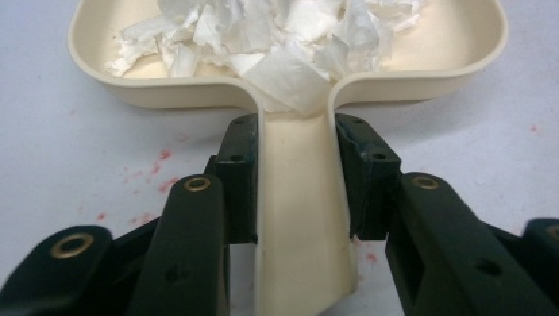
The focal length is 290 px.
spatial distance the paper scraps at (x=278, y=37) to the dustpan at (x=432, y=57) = 0.07 m
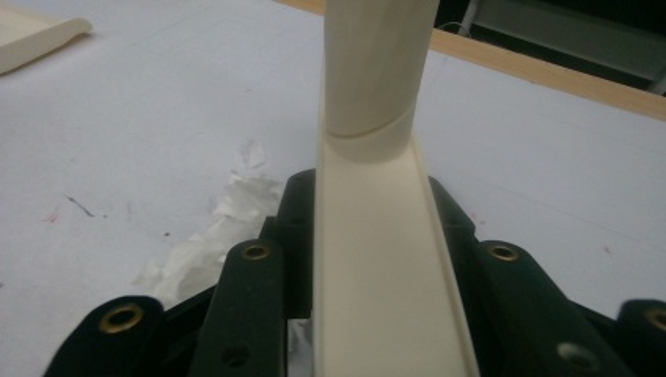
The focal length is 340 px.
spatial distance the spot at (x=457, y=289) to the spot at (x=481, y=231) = 0.14 m
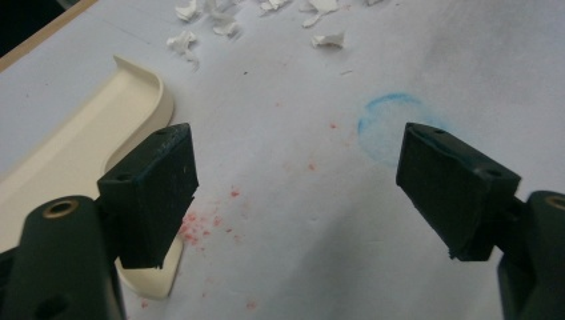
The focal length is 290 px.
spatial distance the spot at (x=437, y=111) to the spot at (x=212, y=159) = 0.13 m
